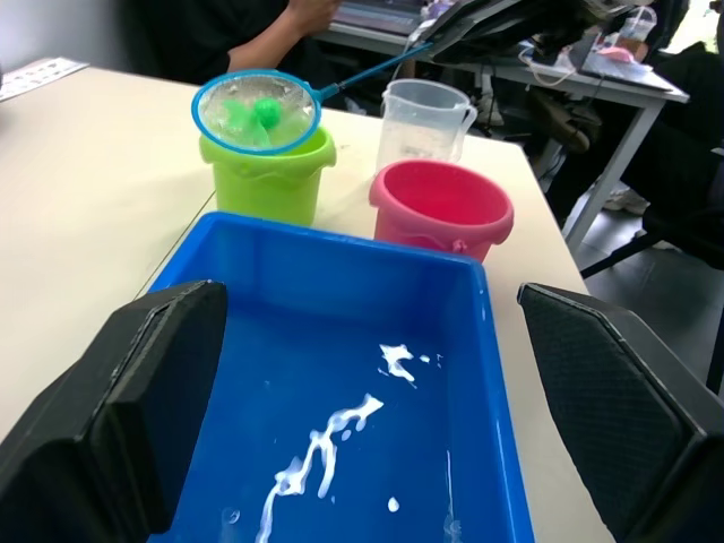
| the person at pixel (282, 28) camera distance | 0.85 meters. |
| pixel (396, 318) depth estimate | 0.32 meters. |
| range to pixel (456, 108) | 0.47 meters. |
| 3D distance between pixel (197, 359) and pixel (475, 394) | 0.19 meters. |
| pixel (406, 256) depth beyond pixel (475, 394) | 0.06 meters. |
| true distance the person at pixel (282, 28) to pixel (329, 427) | 0.82 meters. |
| pixel (449, 139) camera range | 0.48 meters. |
